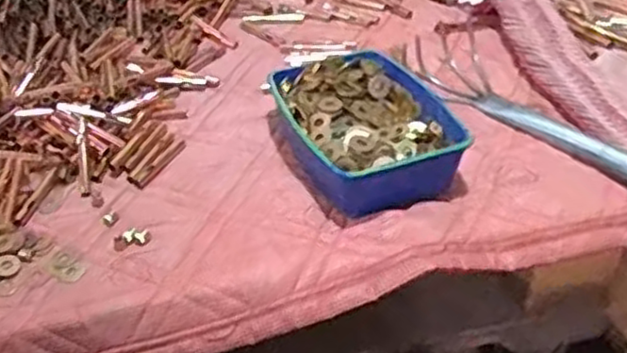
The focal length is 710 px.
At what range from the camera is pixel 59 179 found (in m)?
0.720

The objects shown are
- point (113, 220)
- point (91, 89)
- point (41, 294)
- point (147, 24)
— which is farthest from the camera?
point (147, 24)

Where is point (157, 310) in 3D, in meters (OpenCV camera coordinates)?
(-0.137, 0.118, 0.614)

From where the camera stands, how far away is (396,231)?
0.678m

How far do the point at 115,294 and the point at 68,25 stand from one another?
0.490m

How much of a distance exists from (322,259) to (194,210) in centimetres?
13.8

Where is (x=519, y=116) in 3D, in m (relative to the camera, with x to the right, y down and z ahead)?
(0.214, -0.065, 0.815)

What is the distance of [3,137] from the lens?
2.394ft

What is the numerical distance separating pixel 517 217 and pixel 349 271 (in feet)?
0.547

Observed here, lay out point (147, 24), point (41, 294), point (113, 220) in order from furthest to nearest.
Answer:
point (147, 24) → point (113, 220) → point (41, 294)

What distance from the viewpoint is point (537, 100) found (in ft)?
2.810

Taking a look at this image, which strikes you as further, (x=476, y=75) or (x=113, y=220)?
(x=476, y=75)

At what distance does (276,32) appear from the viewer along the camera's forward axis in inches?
38.33

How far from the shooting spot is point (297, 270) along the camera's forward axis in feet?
2.130

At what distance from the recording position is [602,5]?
1.038m

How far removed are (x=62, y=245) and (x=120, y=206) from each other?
71mm

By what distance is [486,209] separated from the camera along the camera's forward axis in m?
0.706

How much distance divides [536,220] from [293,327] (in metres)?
0.245

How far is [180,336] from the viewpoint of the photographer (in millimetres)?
618

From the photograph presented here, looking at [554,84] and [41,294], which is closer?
[41,294]

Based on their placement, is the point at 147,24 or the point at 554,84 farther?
the point at 147,24

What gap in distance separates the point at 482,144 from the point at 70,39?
54.0 centimetres

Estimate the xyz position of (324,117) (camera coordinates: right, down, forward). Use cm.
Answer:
(0.9, -6.1, 75.0)
